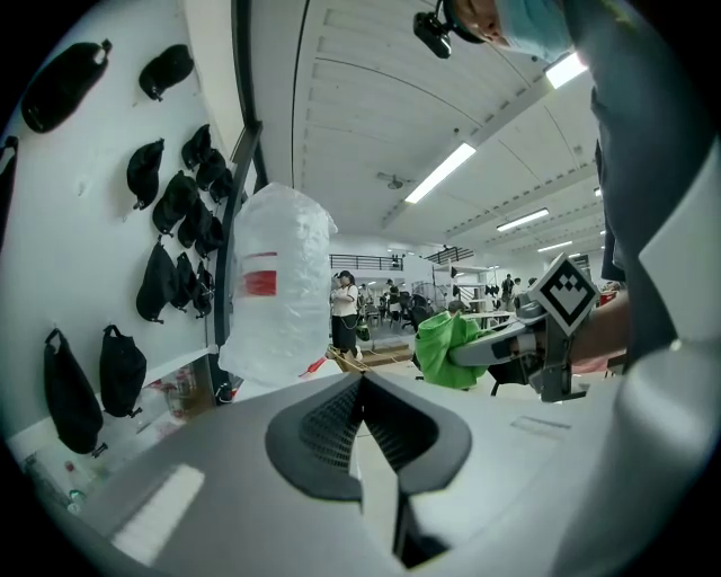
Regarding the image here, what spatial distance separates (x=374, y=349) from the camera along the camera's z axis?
120.28 inches

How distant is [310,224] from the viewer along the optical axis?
0.406 metres

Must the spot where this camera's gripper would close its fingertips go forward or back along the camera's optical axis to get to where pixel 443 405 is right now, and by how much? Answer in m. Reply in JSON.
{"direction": "back", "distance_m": 0.047}

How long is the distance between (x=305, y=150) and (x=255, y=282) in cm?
214.7

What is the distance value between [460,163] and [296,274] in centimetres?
211.4

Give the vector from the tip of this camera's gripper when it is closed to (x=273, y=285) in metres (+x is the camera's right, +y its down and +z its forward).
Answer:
(-0.196, -0.058, 0.234)

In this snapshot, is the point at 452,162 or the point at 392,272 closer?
the point at 452,162

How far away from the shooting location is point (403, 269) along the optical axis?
4.802m

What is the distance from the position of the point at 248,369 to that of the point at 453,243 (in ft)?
17.474

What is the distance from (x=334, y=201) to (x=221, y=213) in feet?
7.569

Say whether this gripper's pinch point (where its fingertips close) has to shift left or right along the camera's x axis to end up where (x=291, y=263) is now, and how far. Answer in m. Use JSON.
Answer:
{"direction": "left", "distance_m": 0.164}

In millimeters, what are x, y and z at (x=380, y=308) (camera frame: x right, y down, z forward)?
(580, 598, 4878)

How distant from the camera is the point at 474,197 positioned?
250.6 cm

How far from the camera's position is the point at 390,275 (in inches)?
187.78

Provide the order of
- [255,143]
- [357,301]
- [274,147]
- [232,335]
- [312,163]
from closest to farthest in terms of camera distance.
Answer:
1. [232,335]
2. [255,143]
3. [274,147]
4. [312,163]
5. [357,301]

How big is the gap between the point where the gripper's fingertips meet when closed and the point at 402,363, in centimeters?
294.2

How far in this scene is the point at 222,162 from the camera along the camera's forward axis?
0.635 meters

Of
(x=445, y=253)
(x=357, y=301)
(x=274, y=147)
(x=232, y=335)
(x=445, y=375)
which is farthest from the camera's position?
(x=445, y=253)

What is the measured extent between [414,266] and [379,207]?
2217 mm

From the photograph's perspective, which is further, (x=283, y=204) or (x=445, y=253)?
(x=445, y=253)

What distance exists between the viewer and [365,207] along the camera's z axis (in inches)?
121.16

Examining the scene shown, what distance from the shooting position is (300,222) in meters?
0.389

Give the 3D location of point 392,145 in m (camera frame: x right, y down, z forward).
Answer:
(0.380, -1.670, 1.633)

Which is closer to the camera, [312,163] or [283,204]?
[283,204]

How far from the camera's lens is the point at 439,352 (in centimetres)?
19.4

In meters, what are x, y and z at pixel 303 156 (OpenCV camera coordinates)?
(-0.702, -1.635, 1.734)

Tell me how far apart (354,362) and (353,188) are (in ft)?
8.221
